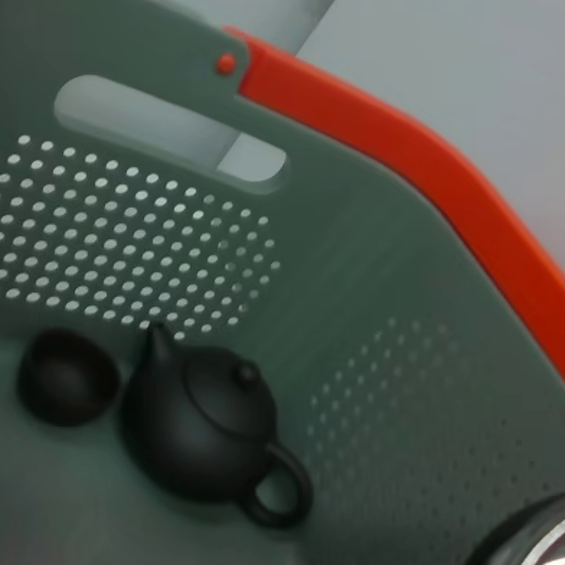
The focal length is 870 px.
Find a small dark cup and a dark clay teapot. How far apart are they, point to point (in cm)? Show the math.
Small dark cup: at (65, 376), depth ≈ 41.3 cm
Dark clay teapot: at (208, 427), depth ≈ 40.0 cm
Gap across the image ≈ 7.1 cm
Depth gap = 41.3 - 40.0 = 1.3 cm
Total distance = √(gap across the image² + depth gap²) = √(7.1² + 1.3²) = 7.2 cm
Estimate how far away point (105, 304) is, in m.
0.432
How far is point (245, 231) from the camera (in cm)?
42.0
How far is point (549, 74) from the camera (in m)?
0.462
